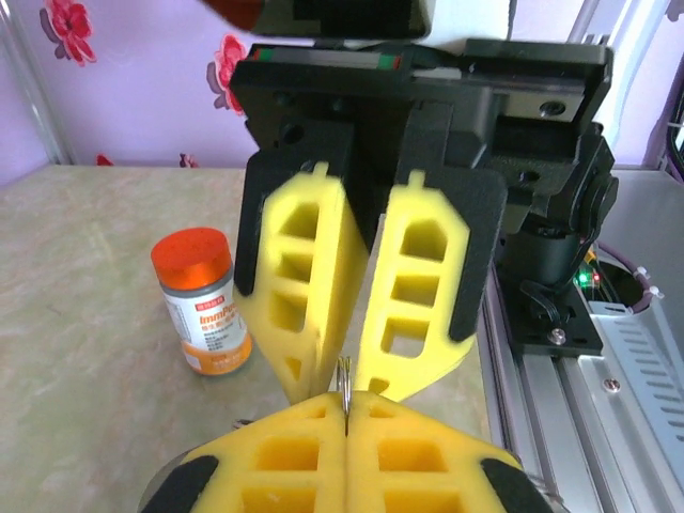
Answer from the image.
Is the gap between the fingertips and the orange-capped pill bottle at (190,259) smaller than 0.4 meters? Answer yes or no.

yes

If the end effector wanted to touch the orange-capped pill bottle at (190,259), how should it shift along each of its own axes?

left by 0.104 meters, then down by 0.064 meters, then forward by 0.170 meters

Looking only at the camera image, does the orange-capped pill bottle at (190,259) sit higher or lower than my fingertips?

higher

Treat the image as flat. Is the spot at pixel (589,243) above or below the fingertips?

above

